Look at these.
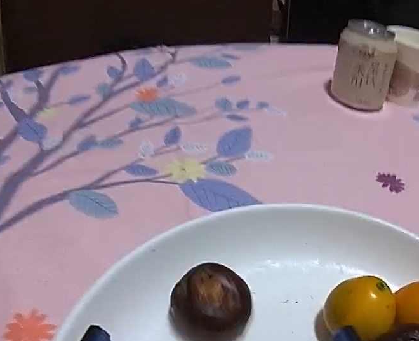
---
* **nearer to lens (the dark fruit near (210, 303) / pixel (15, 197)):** The dark fruit near (210, 303)
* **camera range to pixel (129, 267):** 19 centimeters
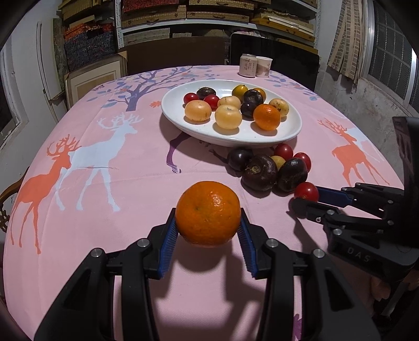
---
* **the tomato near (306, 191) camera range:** 15 centimeters
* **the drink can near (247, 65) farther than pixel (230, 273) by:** 36 centimeters
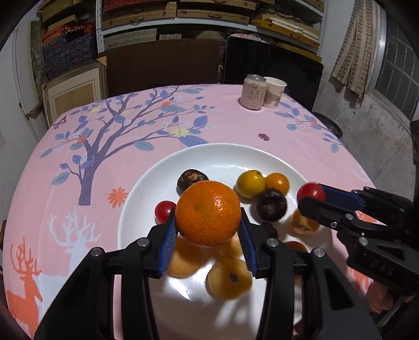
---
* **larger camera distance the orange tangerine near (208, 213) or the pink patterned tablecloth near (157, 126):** The pink patterned tablecloth
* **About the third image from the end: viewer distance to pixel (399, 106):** 43 centimeters
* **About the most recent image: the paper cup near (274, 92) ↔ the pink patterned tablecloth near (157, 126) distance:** 33 centimeters
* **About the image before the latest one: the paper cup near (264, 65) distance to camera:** 49 centimeters
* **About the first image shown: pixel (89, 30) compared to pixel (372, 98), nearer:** Pixel (372, 98)
